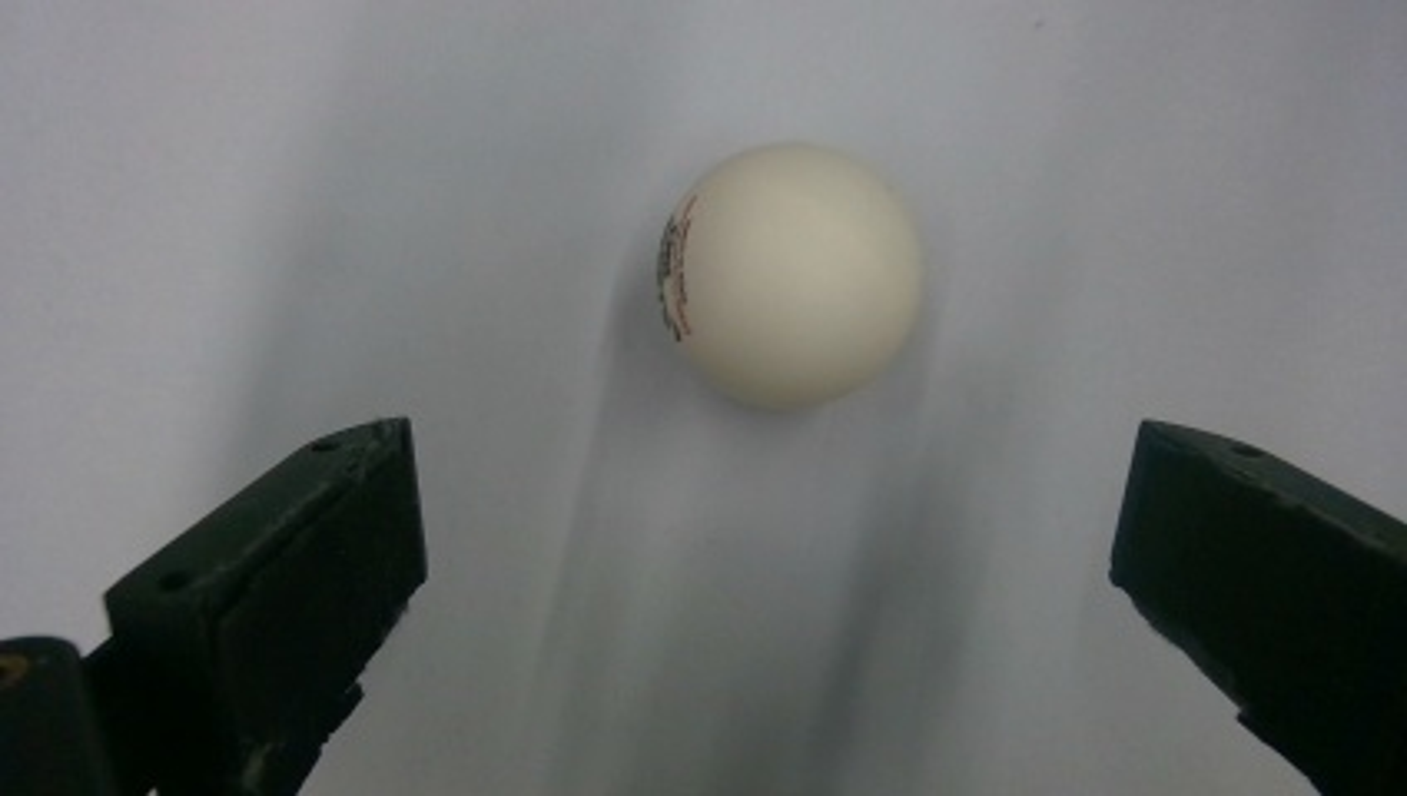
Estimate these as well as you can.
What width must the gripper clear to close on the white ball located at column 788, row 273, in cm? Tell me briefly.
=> It measures about 3.6 cm.
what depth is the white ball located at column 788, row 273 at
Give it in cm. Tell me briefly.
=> About 9.6 cm from the camera.
